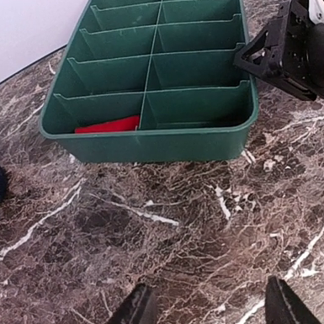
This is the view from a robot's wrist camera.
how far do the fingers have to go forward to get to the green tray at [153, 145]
around 201 millimeters
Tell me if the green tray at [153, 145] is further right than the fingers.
no
